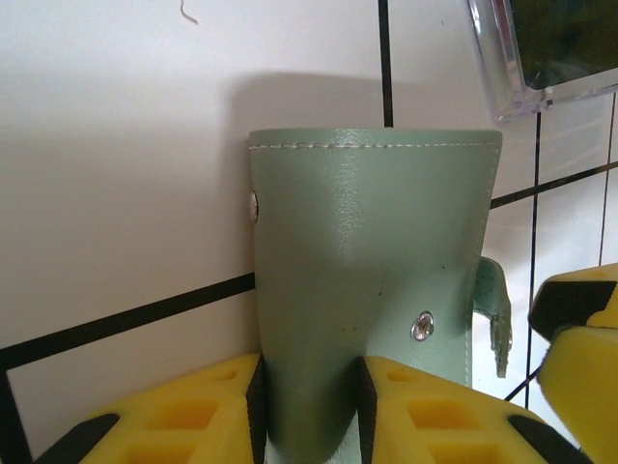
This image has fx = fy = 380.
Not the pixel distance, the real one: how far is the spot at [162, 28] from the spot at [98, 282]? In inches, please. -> 1.9
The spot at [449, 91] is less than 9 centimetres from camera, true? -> no
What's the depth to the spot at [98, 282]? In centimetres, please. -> 7.0
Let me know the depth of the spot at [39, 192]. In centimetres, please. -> 6.3
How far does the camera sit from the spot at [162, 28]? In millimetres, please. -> 71
